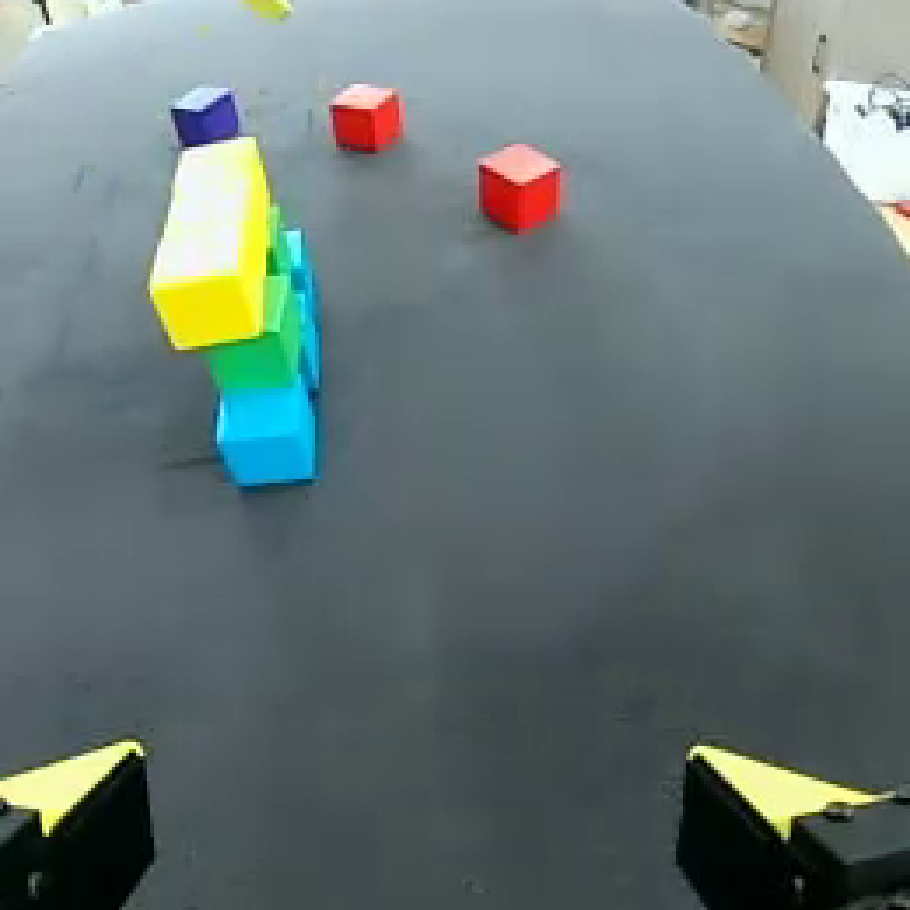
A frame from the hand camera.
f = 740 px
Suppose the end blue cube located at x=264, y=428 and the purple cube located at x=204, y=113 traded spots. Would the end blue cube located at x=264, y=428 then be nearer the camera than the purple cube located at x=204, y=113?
no
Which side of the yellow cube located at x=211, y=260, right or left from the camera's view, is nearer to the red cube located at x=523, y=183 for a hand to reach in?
right
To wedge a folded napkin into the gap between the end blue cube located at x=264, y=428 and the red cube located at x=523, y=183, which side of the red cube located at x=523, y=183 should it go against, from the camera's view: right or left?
left
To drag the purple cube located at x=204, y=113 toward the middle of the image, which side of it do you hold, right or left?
right
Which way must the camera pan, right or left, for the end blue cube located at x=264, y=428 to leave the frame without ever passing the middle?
right
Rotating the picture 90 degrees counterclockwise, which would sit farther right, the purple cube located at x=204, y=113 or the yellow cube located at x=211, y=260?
the yellow cube
